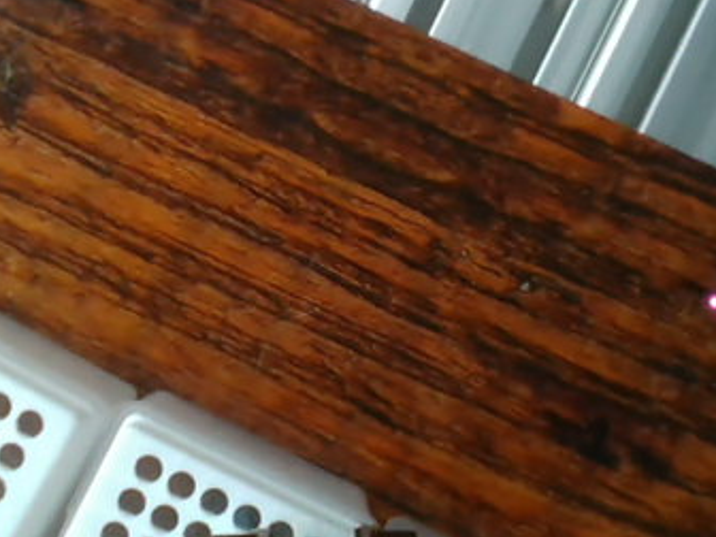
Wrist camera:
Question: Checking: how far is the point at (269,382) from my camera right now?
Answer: Approximately 13.1 in.

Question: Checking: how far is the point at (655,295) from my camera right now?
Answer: Approximately 13.2 in.

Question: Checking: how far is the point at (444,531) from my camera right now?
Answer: Approximately 13.1 in.

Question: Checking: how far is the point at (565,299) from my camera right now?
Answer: Approximately 13.2 in.

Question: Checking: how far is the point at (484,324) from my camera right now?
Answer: Approximately 13.1 in.

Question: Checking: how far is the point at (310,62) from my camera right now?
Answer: Approximately 13.1 in.

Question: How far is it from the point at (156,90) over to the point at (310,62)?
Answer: Approximately 2.1 in.

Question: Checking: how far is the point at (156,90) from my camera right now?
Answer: Approximately 13.1 in.

